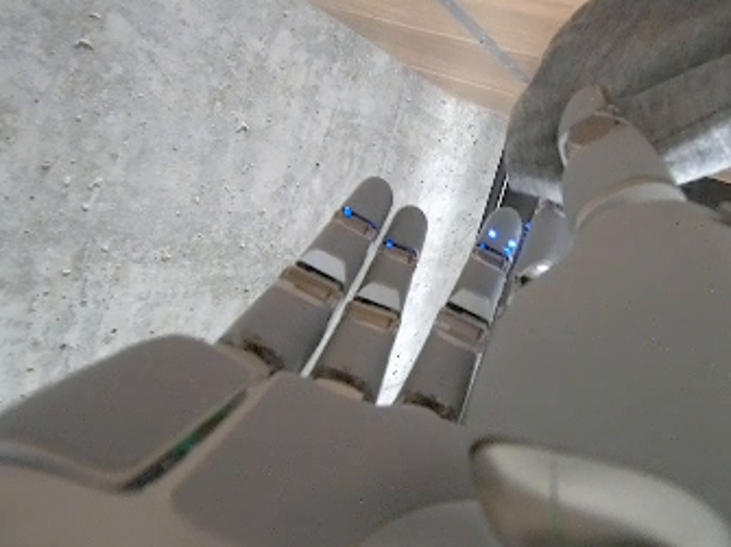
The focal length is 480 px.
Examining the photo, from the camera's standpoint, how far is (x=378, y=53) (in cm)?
61.3

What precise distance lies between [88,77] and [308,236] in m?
0.28

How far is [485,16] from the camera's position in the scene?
34.4cm

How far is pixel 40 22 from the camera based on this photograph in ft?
1.29

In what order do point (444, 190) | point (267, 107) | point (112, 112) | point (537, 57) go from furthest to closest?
point (444, 190) → point (267, 107) → point (112, 112) → point (537, 57)

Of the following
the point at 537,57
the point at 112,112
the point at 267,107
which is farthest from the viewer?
the point at 267,107

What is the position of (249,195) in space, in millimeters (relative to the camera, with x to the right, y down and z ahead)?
(-117, -77, 558)

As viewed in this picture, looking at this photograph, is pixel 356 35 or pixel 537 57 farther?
pixel 356 35

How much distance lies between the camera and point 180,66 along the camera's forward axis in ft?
1.52

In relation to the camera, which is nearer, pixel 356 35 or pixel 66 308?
pixel 66 308

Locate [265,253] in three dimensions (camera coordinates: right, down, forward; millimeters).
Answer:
(-110, -20, 598)

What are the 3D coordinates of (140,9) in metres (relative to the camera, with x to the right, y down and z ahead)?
(-0.170, -0.192, 0.429)

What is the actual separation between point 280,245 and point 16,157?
255 mm

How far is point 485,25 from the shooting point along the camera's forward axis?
0.36 meters

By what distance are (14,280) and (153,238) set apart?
10.4 centimetres

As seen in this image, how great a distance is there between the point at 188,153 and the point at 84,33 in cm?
11.3

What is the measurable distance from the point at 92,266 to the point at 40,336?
65 millimetres

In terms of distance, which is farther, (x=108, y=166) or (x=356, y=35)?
(x=356, y=35)

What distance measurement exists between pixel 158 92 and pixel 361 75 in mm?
239

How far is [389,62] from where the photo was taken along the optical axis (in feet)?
2.07

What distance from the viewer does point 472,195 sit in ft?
2.91

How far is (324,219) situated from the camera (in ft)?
2.12

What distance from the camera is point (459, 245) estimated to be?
91.4 centimetres
